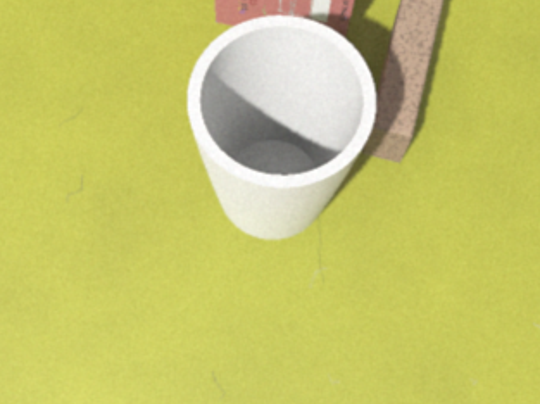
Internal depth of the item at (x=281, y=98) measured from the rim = 8.1cm
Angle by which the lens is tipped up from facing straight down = 19°
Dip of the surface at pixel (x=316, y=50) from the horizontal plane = 86°
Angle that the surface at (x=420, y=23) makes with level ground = 0°
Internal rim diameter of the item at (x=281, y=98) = 5.5cm
